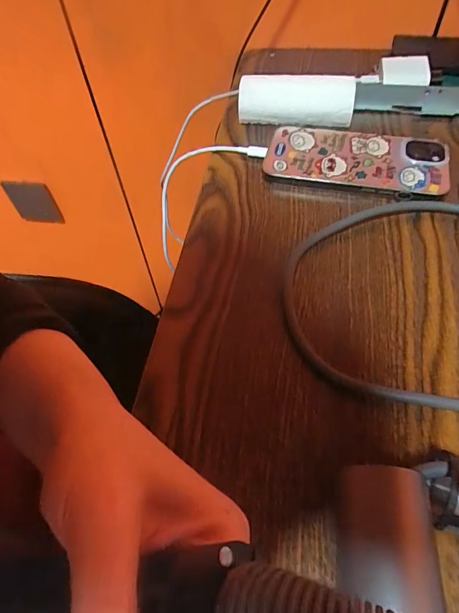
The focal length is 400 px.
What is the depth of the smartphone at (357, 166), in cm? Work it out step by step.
Opposite edges: (265, 154), (449, 172)
True size parallel to the image plane ≈ 15.0 cm
Apparent size = √((449 − 265)² + (172 − 154)²) = 185 px
Depth = focal length × true size ÷ apparent size = 400 × 15.0 ÷ 185 = 32.4 cm
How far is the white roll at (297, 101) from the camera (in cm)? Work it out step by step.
Opposite edges: (237, 99), (354, 102)
True size parallel to the image plane ≈ 10.6 cm
Apparent size = √((354 − 237)² + (102 − 99)²) = 117 px
Depth = focal length × true size ÷ apparent size = 400 × 10.6 ÷ 117 = 36.2 cm
